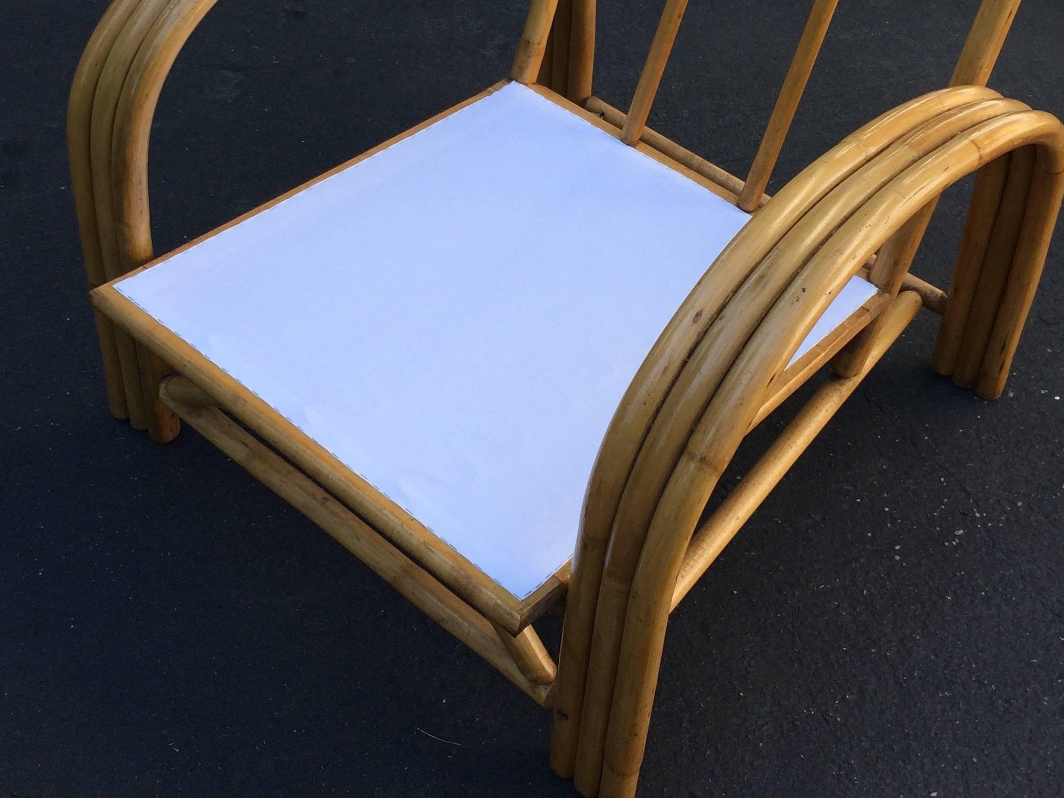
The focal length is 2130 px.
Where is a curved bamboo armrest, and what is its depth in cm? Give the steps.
Location: (752, 364)
Edges: (553, 763), (998, 97)
Span in pixels = sqrt((998 - 553)^2 + (763 - 97)^2) = 801 px
Physical span ≈ 67.5 cm
Depth = focal length * physical span / span in pixels = 2130 * 67.5 / 801 = 179.5 cm
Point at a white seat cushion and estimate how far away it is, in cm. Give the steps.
Location: (458, 315)
Edges: (201, 352), (867, 284)
Span in pixels = sqrt((867 - 201)^2 + (352 - 284)^2) = 669 px
Physical span ≈ 65.2 cm
Depth = focal length * physical span / span in pixels = 2130 * 65.2 / 669 = 207.6 cm
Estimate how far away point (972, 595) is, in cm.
226.0
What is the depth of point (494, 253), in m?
2.13
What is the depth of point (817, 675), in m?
2.18
